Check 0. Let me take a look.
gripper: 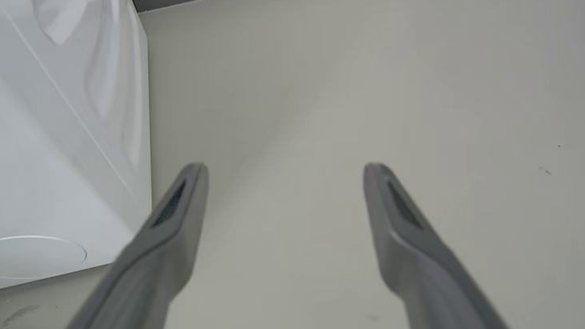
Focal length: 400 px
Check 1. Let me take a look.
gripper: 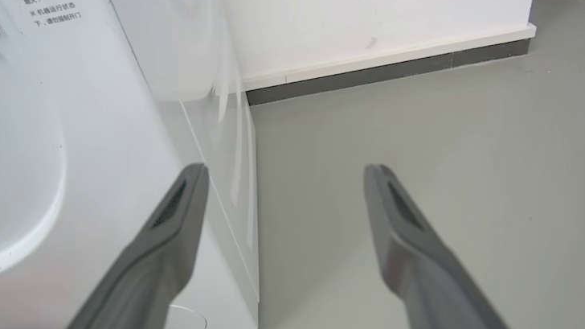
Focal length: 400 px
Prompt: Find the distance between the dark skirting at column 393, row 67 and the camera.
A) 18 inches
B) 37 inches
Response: B

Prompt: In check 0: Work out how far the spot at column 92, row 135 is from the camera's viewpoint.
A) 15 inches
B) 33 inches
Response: A

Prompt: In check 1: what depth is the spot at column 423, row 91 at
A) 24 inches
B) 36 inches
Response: B

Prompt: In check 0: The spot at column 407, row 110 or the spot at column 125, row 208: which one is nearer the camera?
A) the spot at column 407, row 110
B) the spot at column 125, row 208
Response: B

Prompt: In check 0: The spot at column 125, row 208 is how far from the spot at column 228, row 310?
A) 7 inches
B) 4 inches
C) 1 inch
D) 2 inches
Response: A

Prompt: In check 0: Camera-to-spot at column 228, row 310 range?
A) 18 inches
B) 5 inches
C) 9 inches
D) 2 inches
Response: A

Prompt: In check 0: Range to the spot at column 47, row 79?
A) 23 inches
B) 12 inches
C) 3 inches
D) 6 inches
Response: B

